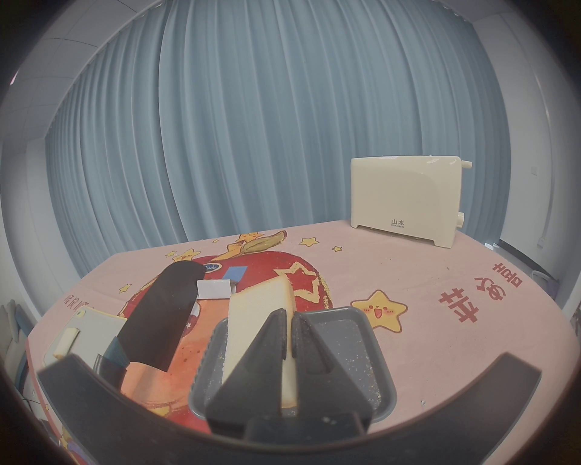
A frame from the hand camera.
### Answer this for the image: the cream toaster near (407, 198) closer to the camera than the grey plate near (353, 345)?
No

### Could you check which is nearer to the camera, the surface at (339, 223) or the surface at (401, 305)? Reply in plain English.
Between the surface at (339, 223) and the surface at (401, 305), the one that comes first in depth is the surface at (401, 305).

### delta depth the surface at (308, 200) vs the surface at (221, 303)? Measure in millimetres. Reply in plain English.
The front-to-back separation from the surface at (221, 303) back to the surface at (308, 200) is 689 millimeters.

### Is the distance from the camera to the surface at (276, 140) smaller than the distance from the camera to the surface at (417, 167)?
No

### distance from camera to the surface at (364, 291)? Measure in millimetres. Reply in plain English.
The surface at (364, 291) lies at roughly 178 millimeters from the camera.

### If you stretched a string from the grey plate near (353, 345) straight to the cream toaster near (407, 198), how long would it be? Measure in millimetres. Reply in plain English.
The vector from the grey plate near (353, 345) to the cream toaster near (407, 198) has a length of 257 millimeters.

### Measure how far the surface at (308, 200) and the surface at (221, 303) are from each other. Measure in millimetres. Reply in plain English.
From the surface at (308, 200) to the surface at (221, 303) it is 769 millimeters.

